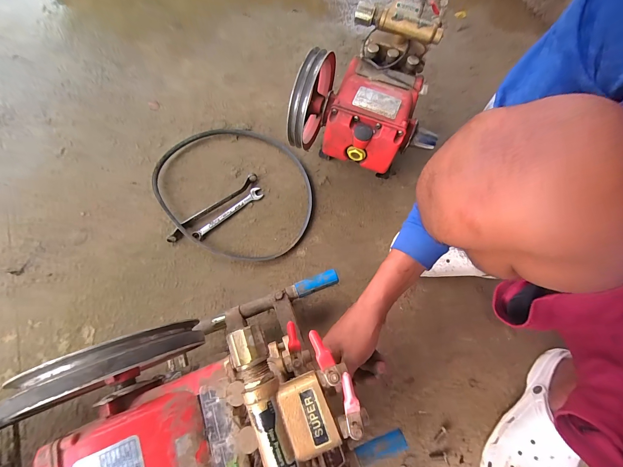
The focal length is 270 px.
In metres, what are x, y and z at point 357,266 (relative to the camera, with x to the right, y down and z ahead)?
(0.097, 0.070, 0.562)

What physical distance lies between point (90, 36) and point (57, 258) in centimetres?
64.8

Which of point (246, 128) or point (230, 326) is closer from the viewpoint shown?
point (230, 326)

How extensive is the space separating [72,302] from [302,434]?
0.563 m

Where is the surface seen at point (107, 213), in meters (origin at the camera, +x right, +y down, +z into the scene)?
(-0.450, -0.043, 0.593)

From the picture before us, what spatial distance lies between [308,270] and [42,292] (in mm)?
536

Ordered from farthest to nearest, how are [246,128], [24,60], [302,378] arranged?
[24,60]
[246,128]
[302,378]

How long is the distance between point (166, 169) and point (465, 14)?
101.7 cm

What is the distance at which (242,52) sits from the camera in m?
0.738

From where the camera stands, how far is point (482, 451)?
464 millimetres

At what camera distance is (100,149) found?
0.636m

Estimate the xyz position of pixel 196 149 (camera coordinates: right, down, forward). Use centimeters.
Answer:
(-27.5, -20.1, 63.9)

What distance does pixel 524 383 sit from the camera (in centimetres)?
49.8

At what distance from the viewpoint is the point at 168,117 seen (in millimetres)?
665

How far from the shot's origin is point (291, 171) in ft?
2.080

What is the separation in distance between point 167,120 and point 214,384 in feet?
2.070

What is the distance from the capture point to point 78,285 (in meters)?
0.545

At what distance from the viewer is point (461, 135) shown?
175 mm

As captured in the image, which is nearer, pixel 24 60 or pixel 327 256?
pixel 327 256

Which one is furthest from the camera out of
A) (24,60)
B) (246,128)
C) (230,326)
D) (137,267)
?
(24,60)

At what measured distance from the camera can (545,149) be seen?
13.7 cm

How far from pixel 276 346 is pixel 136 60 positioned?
0.850 meters
